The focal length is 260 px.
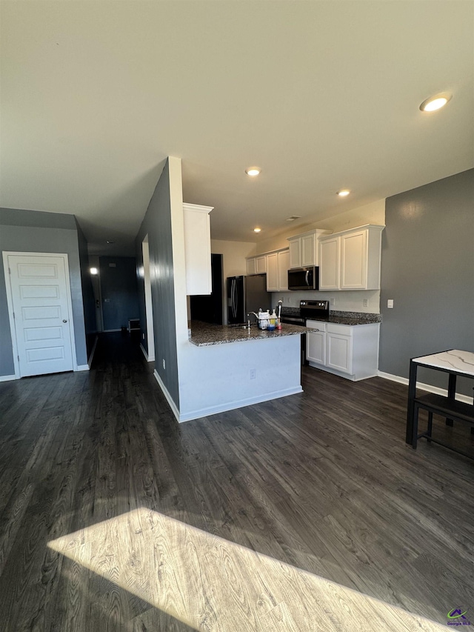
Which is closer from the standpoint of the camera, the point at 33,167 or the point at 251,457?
the point at 251,457

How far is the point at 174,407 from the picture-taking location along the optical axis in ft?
9.89

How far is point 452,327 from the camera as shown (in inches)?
124

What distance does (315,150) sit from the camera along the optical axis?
8.01 feet

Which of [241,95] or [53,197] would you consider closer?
[241,95]

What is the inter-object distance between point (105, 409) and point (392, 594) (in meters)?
3.05

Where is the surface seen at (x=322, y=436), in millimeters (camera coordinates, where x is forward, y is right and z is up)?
(2475, 821, -1152)

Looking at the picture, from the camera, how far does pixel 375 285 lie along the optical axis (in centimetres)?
397

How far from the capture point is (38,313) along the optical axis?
4.45 meters

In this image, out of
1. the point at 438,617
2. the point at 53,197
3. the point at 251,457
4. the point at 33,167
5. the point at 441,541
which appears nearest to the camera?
the point at 438,617

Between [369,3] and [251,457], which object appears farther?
[251,457]

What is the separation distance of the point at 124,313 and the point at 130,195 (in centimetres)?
658

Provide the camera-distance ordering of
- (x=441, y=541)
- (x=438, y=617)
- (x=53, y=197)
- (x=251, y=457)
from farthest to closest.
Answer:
(x=53, y=197) → (x=251, y=457) → (x=441, y=541) → (x=438, y=617)

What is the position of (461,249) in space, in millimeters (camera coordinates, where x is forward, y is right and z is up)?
(3053, 2654, 790)

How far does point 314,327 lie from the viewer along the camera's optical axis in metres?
4.48

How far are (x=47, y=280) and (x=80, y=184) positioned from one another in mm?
2181

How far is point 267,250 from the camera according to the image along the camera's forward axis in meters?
6.58

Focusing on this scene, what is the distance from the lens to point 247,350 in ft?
10.1

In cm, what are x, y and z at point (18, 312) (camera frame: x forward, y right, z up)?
(432, -367, 6)

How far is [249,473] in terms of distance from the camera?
1982mm

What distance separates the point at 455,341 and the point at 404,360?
72 cm

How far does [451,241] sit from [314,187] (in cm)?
179

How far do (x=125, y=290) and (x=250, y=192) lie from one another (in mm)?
7204
